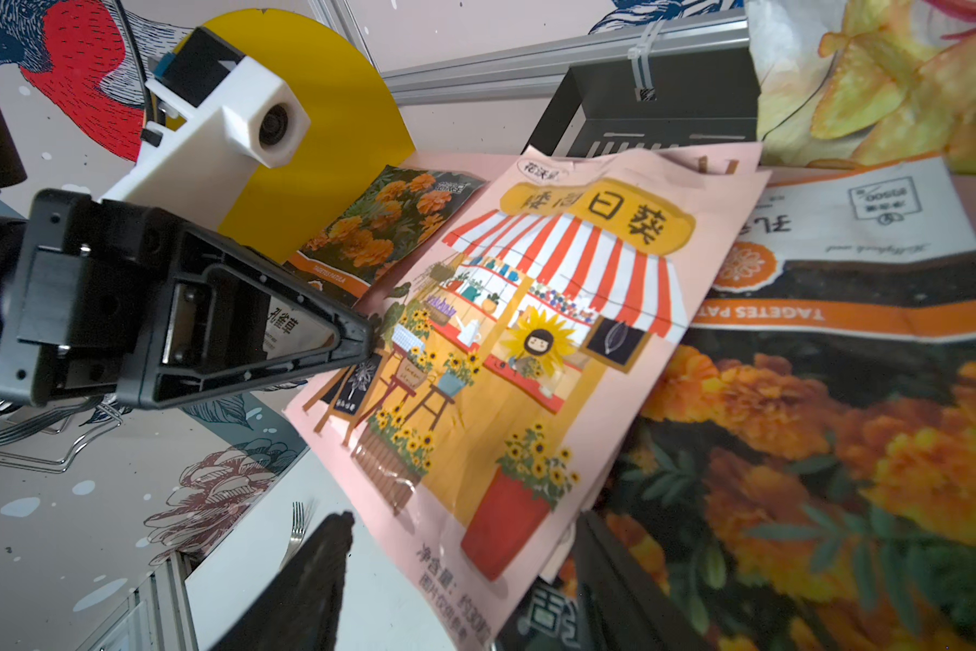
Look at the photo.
What's the left-right and up-down distance between where the gripper is pointing and the marigold packet at pixel 807,451? Reply in plain English.
The end effector points straight at the marigold packet at pixel 807,451 after shifting 89 mm right and 18 mm up.
how far in front of the tool tip is the marigold packet at pixel 807,451, along the approach
Reply in plain English.
The gripper's remaining advance to be level with the marigold packet at pixel 807,451 is 8 mm.
